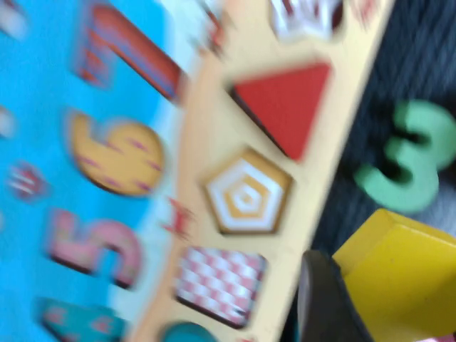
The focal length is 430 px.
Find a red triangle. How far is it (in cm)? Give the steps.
Position in the image: (288, 100)
Endpoints: (233, 86), (316, 113)
Apparent span = √((316 - 233)² + (113 - 86)²) = 87 px
Physical span ≈ 3.1 cm
Depth = focal length × physical span / apparent span = 430 × 3.1 / 87 = 15.3 cm
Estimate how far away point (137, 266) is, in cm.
17.2
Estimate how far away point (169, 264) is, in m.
0.171
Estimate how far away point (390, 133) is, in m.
0.161
